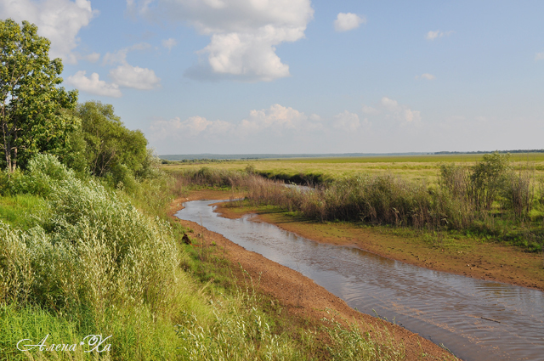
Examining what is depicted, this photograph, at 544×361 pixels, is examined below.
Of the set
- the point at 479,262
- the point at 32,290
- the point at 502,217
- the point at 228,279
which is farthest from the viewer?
the point at 502,217

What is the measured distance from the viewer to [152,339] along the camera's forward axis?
4.45 meters

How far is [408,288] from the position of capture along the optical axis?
36.8 ft

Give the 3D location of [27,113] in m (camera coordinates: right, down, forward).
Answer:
(-10.81, -2.97, 14.23)

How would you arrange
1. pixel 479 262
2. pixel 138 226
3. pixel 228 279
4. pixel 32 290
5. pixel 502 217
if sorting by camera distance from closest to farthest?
1. pixel 32 290
2. pixel 138 226
3. pixel 228 279
4. pixel 479 262
5. pixel 502 217

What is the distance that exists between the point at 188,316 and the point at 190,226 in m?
16.7

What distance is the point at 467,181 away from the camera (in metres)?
20.3

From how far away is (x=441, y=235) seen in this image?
17.1m

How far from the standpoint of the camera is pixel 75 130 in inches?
709

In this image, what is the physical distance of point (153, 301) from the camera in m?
5.58

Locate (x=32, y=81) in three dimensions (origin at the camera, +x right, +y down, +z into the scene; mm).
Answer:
(-10722, -4418, 14422)

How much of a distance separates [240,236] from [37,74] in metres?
13.6

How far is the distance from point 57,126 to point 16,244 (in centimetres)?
1227

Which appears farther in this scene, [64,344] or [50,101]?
[50,101]

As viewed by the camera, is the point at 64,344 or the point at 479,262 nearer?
the point at 64,344

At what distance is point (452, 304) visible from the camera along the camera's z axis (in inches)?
385

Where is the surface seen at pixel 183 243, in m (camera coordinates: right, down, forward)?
(-4.17, 2.96, 15.12)

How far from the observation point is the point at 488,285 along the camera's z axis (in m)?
11.2

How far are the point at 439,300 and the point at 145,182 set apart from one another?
83.7ft

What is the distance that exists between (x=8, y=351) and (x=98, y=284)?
111 centimetres

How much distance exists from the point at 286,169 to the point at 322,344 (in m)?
58.7

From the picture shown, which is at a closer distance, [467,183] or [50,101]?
[50,101]

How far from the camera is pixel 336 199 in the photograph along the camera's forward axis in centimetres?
2444
